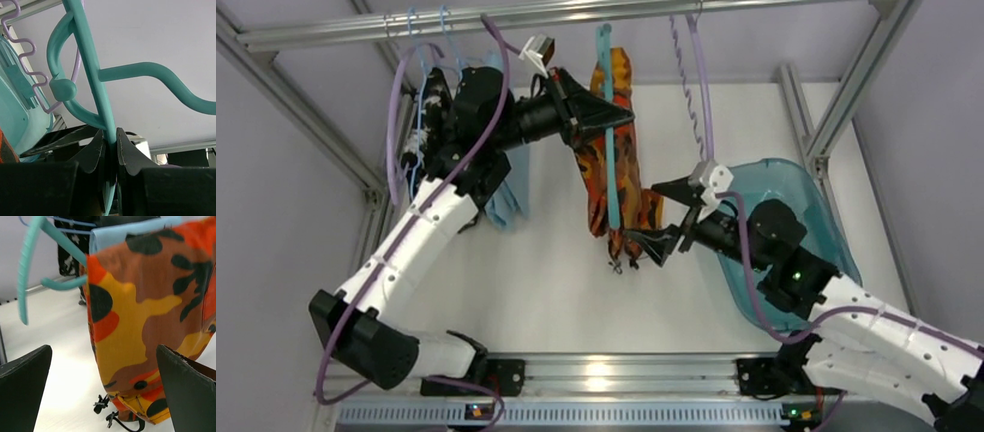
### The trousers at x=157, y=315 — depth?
0.189m

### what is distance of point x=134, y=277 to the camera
0.150m

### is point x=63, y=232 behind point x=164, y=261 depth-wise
yep

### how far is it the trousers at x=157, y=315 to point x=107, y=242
0.259m

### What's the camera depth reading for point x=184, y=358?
0.113m

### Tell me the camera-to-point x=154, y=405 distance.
0.279m

